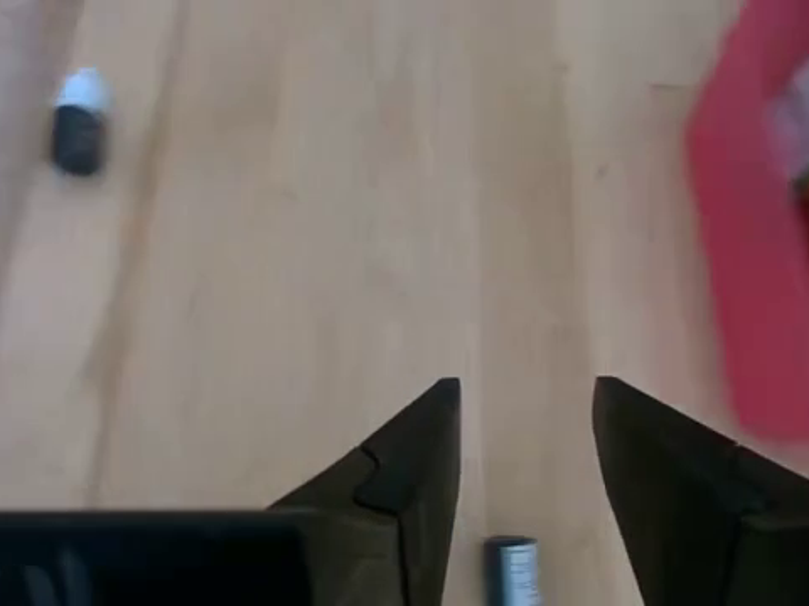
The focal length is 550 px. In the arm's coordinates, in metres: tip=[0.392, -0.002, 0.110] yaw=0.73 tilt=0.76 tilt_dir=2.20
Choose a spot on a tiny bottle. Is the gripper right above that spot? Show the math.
Tiny bottle: pixel (509, 573)
Going straight down, the gripper lands at: (473, 464)
Gap right in the image ≈ 0.012 m
Gap up in the image ≈ -0.038 m
Image right, in the arm's axes = (cos(yaw), sin(yaw)) = (cos(0.73), sin(0.73)) = (0.745, 0.667)
Image up, in the arm's axes = (-sin(yaw), cos(yaw)) = (-0.667, 0.745)
Move = gap right · image right + gap up · image up = 0.012 · (0.745, 0.667) + (-0.038) · (-0.667, 0.745) = (0.034, -0.020) m
Goal = tip + move = (0.392, -0.002) + (0.034, -0.020) = (0.426, -0.022) m
Length of the move = √(0.034² + (-0.020)²) = 0.039 m
Lined up (within 0.02 m)? 0.039 ≥ 0.02, so no
